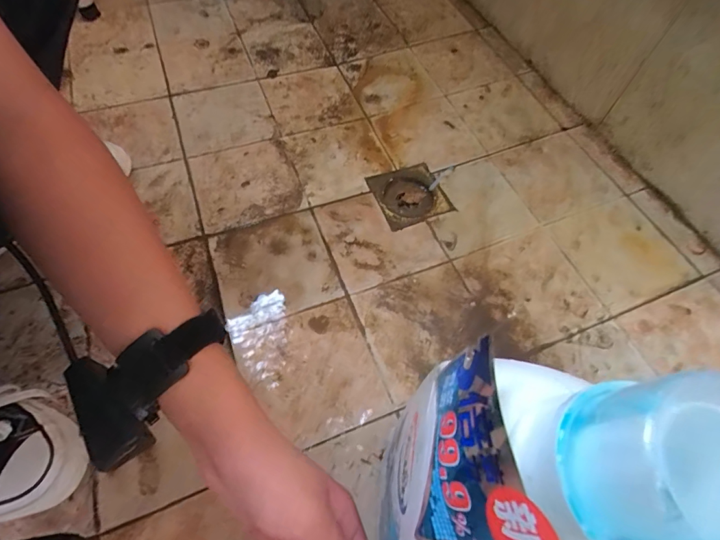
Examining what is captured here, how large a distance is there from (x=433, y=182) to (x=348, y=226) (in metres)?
0.154

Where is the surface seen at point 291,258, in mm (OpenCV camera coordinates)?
(-91, -15, 497)

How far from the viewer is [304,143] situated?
1.944 ft

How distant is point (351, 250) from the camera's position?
508mm

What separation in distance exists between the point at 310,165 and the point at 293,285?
0.662 ft

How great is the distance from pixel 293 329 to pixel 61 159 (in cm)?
27.9

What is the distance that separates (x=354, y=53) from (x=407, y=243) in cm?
41.6

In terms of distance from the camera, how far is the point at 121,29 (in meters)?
0.703

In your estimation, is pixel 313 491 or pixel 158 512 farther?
pixel 158 512

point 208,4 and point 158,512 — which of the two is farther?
point 208,4

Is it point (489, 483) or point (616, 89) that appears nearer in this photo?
point (489, 483)

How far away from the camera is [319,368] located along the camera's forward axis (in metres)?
0.430

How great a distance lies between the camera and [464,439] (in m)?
0.144

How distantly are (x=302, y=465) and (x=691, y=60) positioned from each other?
0.626 metres

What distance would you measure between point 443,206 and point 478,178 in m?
0.080

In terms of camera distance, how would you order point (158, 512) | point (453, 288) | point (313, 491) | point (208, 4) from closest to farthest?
point (313, 491) → point (158, 512) → point (453, 288) → point (208, 4)

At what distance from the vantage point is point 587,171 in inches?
22.47

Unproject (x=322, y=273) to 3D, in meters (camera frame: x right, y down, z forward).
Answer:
(-0.048, 0.005, 0.486)

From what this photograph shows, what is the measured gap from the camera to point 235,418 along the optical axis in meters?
0.226

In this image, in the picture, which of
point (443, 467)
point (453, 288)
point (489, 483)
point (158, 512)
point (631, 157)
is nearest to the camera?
point (489, 483)

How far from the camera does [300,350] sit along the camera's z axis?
437 mm

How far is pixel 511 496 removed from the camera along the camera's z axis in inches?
4.88

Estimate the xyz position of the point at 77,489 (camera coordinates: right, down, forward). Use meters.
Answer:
(-0.269, 0.209, 0.355)
